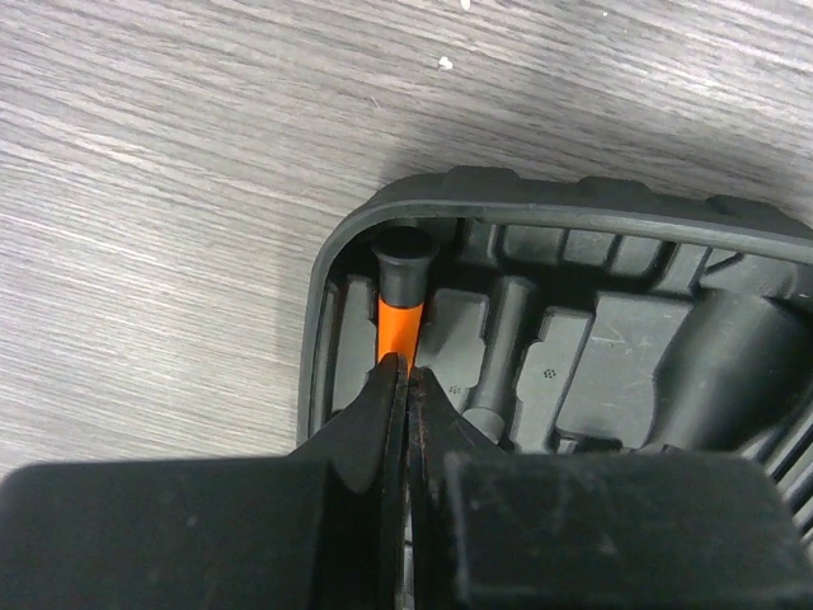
Taken left-right from the claw, the case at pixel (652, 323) is located 6cm right.
The straight-line distance between the gripper tips and the orange-black screwdriver is 4cm.
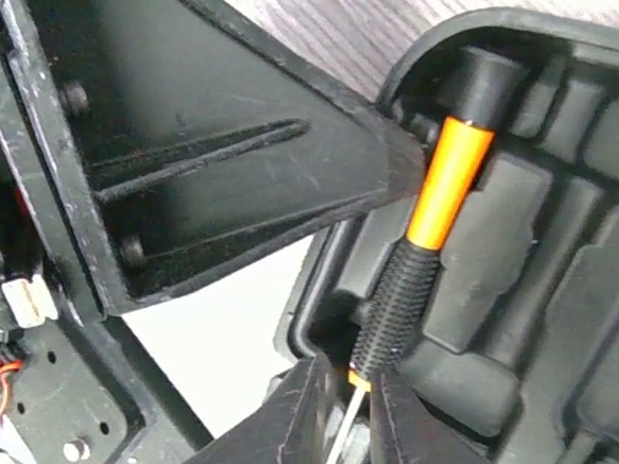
Taken left-right from the claw, the screwdriver is located 3cm right.
The straight-line distance between the gripper tips and the ribbed grip is 3cm.
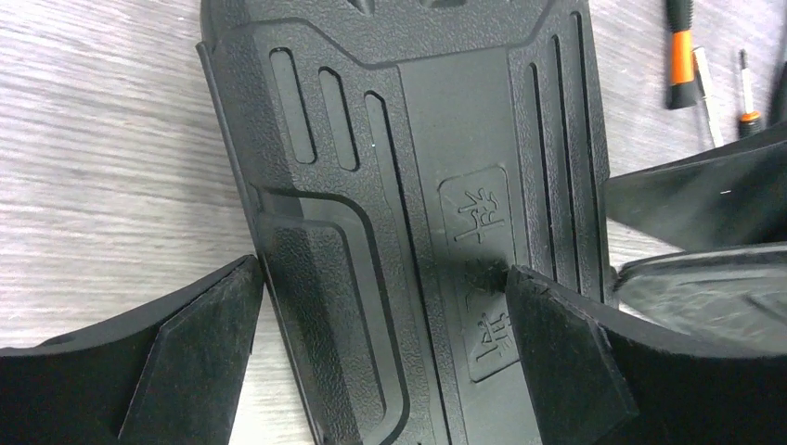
Taken left-right from the claw, the smaller screwdriver at pixel (747, 124) is located 28cm right.
